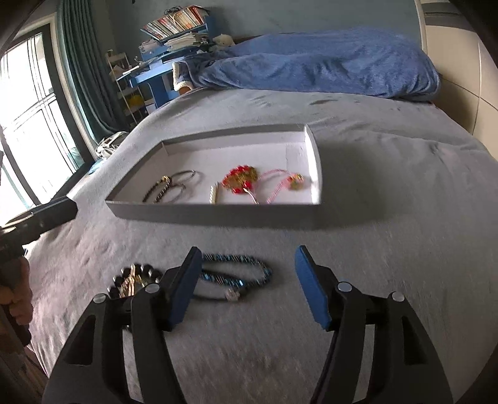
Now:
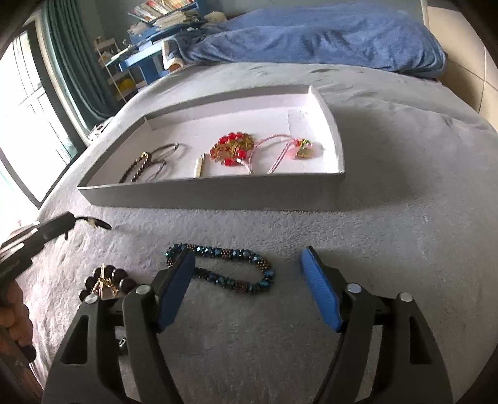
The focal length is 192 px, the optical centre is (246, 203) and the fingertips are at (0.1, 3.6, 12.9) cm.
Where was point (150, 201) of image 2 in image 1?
[174, 218]
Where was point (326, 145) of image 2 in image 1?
[314, 179]
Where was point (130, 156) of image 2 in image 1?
[150, 177]
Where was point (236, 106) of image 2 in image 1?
[243, 140]
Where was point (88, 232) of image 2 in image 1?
[114, 240]
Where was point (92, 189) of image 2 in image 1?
[120, 204]
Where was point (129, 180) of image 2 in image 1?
[153, 199]
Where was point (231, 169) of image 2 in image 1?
[240, 197]
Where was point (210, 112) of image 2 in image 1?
[221, 144]
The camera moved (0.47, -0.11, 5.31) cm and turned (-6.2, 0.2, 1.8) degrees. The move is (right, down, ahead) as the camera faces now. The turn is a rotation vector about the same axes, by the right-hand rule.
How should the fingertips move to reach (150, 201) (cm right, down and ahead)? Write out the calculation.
Same point in image 1: (174, 218)
Lens distortion: too large to triangulate
Estimated depth ≈ 15.8 cm
Right of the camera ≈ -8.7 cm
Down from the camera ≈ -0.2 cm
Offset = (right, down, depth) - fingertips = (-8.7, -0.2, 15.8) - (0.1, 3.6, 12.9) = (-8.8, -3.8, 2.9) cm
Between the fingers? no
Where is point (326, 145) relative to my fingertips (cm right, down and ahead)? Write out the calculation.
Same point in image 1: (314, 179)
Lens distortion: too large to triangulate
Estimated depth ≈ 15.9 cm
Right of the camera ≈ 7.3 cm
Down from the camera ≈ -5.3 cm
Offset = (right, down, depth) - fingertips = (7.3, -5.3, 15.9) - (0.1, 3.6, 12.9) = (7.2, -8.9, 3.0) cm
Between the fingers? no
